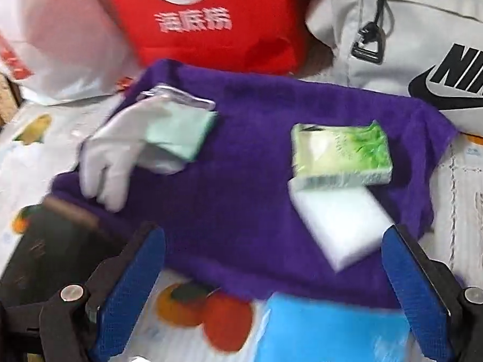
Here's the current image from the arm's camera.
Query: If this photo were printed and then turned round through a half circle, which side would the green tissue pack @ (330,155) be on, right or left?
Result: left
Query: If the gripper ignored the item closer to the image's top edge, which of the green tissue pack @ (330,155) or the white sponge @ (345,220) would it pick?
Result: the white sponge
